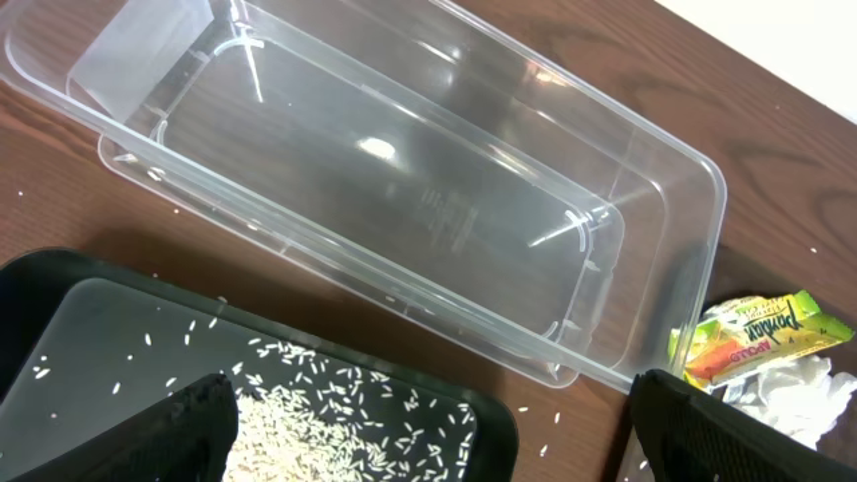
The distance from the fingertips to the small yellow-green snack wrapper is 33.3cm.
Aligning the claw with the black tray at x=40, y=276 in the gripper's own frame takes 19.7cm to the left and 3.9cm down.
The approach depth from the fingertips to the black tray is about 11.6cm.
